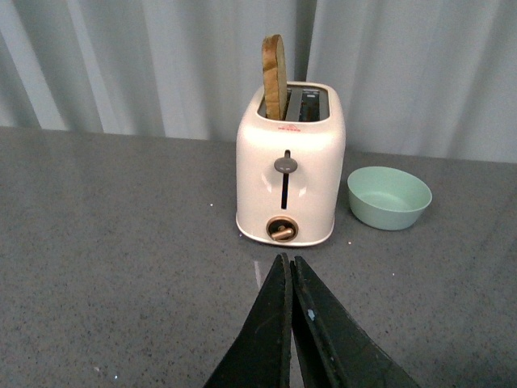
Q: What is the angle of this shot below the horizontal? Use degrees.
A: 32
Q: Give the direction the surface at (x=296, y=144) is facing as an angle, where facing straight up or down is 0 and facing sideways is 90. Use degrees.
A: 52
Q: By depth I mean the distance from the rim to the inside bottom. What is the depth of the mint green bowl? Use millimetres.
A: 43
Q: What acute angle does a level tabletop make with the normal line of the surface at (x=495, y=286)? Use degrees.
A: 90
